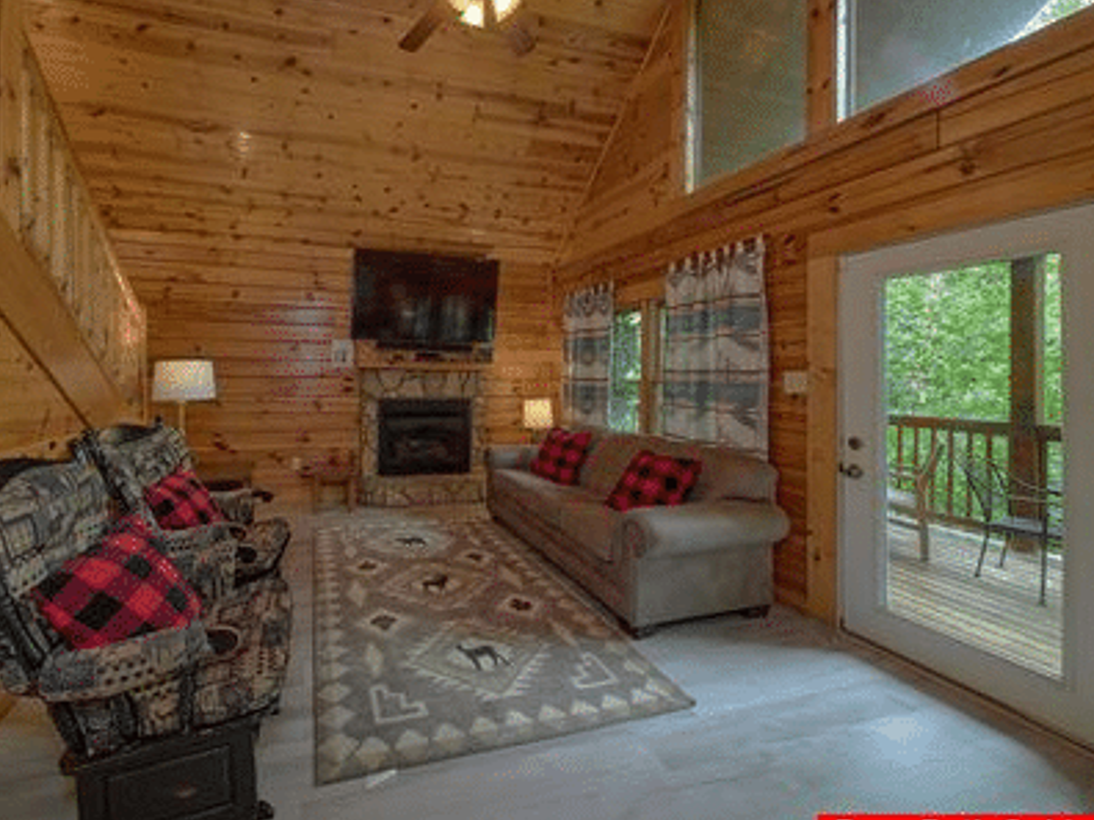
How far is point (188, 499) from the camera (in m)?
2.630
